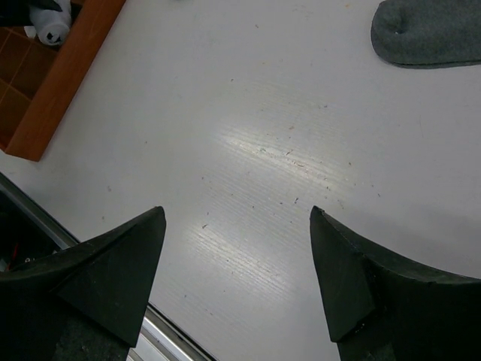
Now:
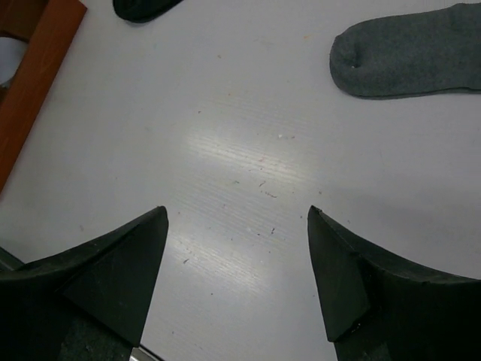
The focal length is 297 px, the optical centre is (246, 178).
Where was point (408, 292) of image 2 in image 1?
on the gripper
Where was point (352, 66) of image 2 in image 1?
[395, 32]
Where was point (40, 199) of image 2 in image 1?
[75, 160]
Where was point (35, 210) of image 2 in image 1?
[70, 169]
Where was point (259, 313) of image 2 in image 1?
[274, 283]
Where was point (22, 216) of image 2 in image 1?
[58, 175]
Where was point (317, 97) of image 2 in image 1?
[355, 66]
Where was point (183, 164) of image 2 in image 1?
[211, 130]
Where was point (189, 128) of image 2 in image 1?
[221, 95]
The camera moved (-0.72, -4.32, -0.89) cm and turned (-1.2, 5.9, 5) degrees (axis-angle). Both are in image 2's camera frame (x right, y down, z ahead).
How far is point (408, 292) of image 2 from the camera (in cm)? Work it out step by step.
Match in image 1: it moves with the camera, so can't triangulate
Depth ≈ 5.5 cm
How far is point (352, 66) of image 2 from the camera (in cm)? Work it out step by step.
Match in image 1: (395, 32)
Lens distortion: small
Corrected for the turn = (395, 32) rotated by (1.2, -5.9, -5) degrees = (347, 20)
Parallax in y = 20 - 66 = -46 px
Pixels from centre = 20 - 178 = -158 px
Depth = (focal length * move down - pixels from centre * move ahead) / parallax = (297 * (-4.32) - (-158) * (-0.89)) / (-46) = (-1283.04 - 140.62) / (-46) = -1423.66 / (-46) = 30.9 cm
